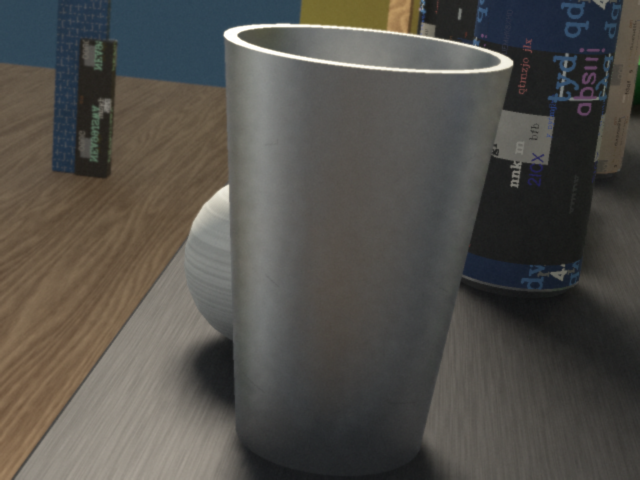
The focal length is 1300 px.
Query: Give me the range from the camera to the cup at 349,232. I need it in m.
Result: It's roughly 0.311m from the lens.
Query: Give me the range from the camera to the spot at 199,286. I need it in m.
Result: It's roughly 0.398m from the lens.
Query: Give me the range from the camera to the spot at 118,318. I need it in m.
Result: It's roughly 2.584m from the lens.
